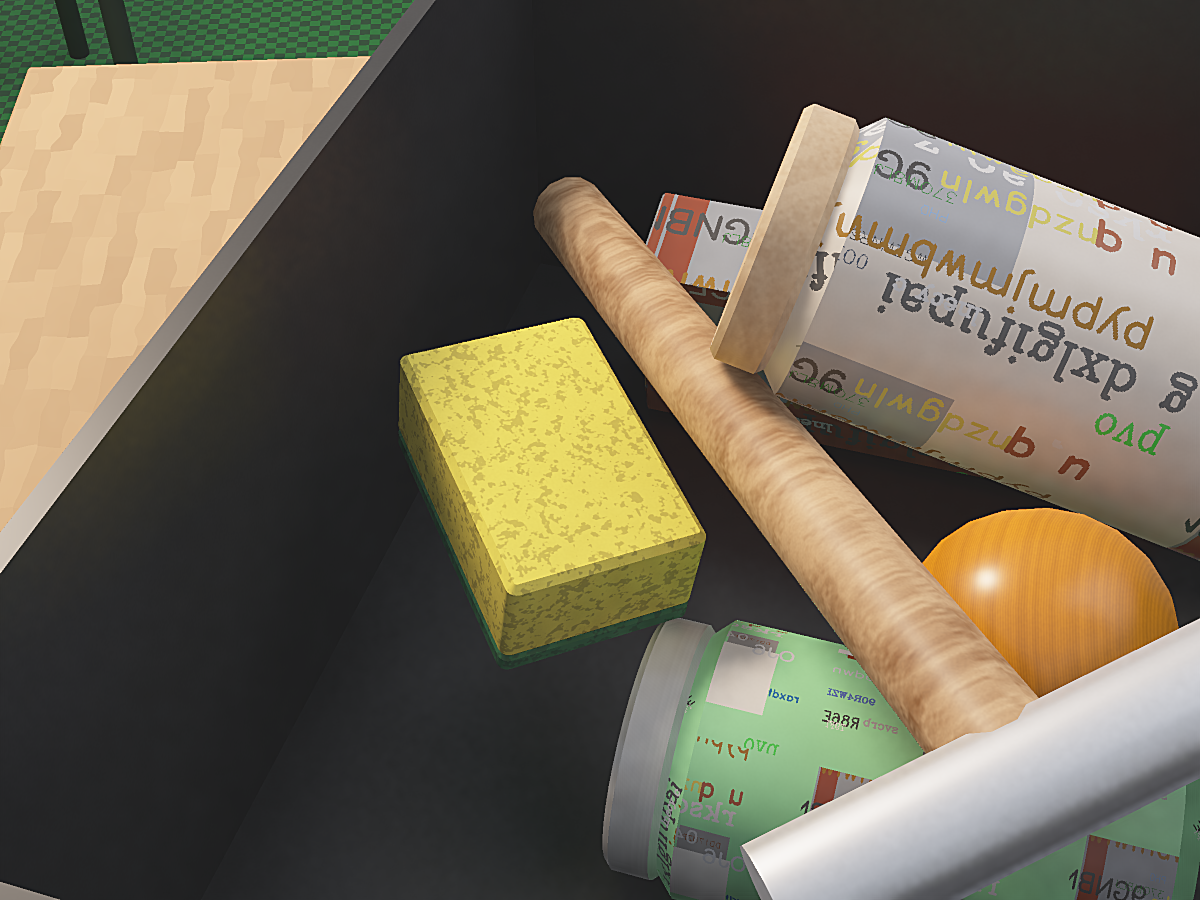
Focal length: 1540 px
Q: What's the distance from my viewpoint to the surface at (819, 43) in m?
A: About 0.541 m from the camera.
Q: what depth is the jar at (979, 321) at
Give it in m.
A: Estimated at 0.360 m.
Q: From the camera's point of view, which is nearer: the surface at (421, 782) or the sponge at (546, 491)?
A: It looks like the sponge at (546, 491) is nearer.
